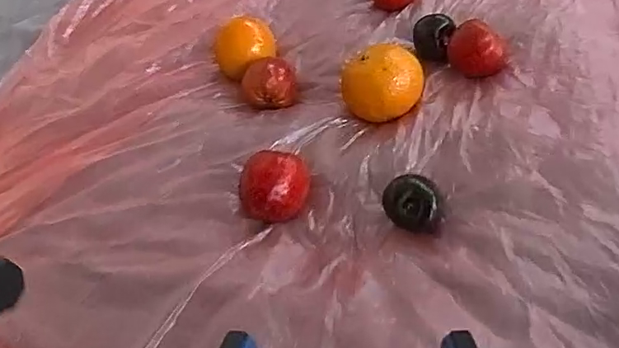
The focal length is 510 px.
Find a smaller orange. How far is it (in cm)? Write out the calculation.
Pixel: (246, 39)
Endpoints: (215, 62), (269, 26)
Apparent size = √((269 - 215)² + (62 - 26)²) = 65 px
Actual size ≈ 4.0 cm
Distance = focal length × actual size / apparent size = 510 × 4.0 / 65 = 31.4 cm
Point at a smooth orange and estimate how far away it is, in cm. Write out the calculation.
Pixel: (378, 81)
Endpoints: (347, 106), (417, 60)
Apparent size = √((417 - 347)² + (106 - 60)²) = 84 px
Actual size ≈ 4.5 cm
Distance = focal length × actual size / apparent size = 510 × 4.5 / 84 = 27.3 cm
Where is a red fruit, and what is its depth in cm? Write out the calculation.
Pixel: (273, 185)
Endpoints: (269, 222), (279, 151)
Apparent size = √((279 - 269)² + (222 - 151)²) = 72 px
Actual size ≈ 3.3 cm
Distance = focal length × actual size / apparent size = 510 × 3.3 / 72 = 23.4 cm
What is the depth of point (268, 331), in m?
0.20
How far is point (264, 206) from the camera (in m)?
0.23
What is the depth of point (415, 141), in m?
0.25
